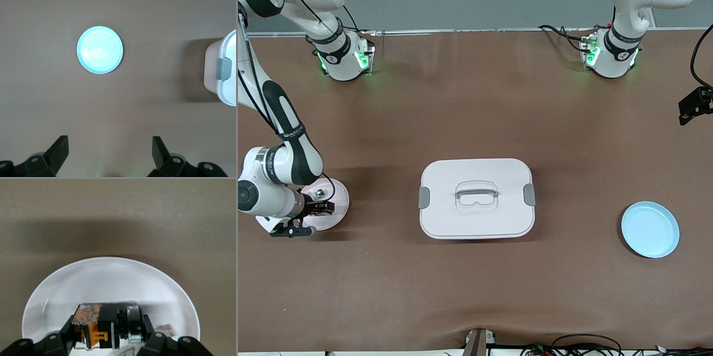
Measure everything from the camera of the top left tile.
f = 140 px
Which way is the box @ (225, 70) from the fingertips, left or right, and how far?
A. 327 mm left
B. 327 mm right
B

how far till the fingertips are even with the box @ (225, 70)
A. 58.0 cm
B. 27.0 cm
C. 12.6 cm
B

